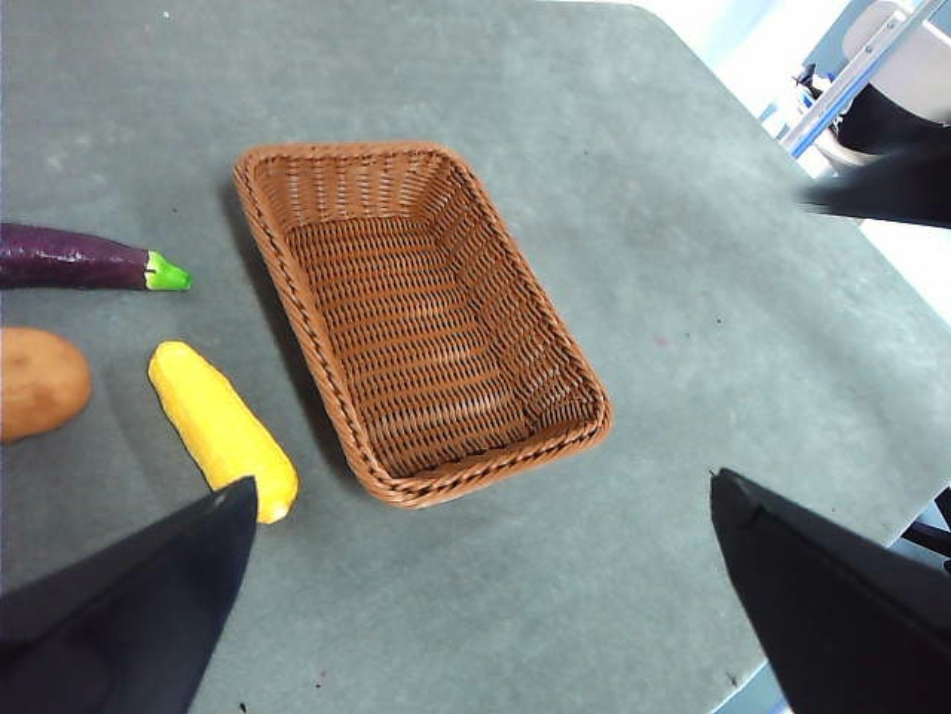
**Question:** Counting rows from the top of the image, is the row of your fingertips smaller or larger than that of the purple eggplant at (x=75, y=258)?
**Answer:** larger

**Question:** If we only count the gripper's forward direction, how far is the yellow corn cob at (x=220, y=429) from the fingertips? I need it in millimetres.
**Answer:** roughly 236 millimetres

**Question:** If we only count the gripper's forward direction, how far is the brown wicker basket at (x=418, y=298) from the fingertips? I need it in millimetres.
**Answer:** roughly 416 millimetres

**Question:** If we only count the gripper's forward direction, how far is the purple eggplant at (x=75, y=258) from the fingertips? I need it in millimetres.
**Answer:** roughly 313 millimetres

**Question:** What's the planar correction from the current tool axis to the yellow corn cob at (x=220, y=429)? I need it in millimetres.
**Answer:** left: 153 millimetres, then down: 103 millimetres

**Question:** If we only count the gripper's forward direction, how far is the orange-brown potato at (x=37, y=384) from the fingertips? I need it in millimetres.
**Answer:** roughly 216 millimetres

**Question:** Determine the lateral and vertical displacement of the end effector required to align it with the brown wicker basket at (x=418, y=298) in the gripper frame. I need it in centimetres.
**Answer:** left: 5.6 centimetres, then down: 7.5 centimetres

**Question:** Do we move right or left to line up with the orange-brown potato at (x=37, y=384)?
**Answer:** left

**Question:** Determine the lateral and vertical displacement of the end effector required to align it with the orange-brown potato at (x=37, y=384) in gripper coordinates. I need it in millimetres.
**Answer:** left: 238 millimetres, then down: 67 millimetres

